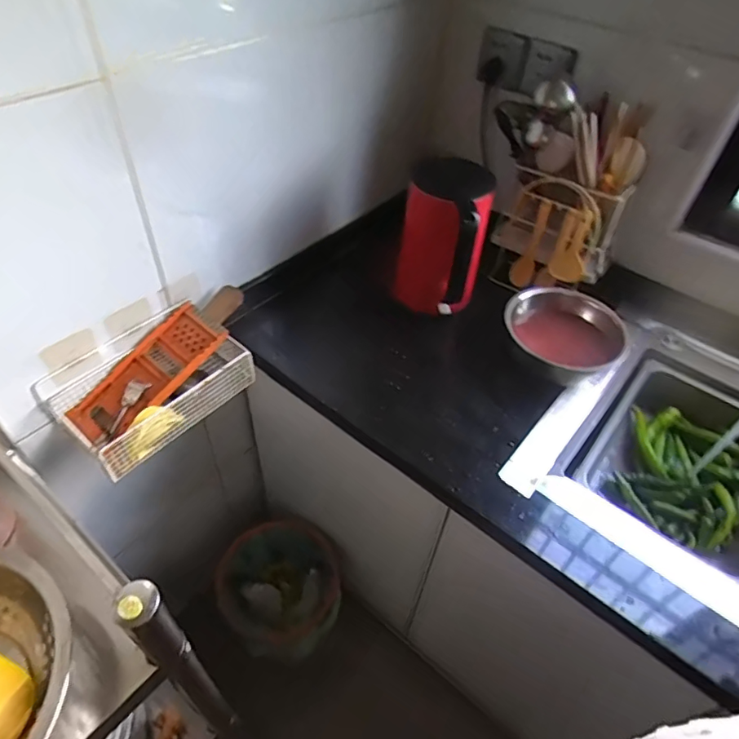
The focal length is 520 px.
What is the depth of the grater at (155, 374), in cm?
77.4
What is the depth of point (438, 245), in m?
0.775
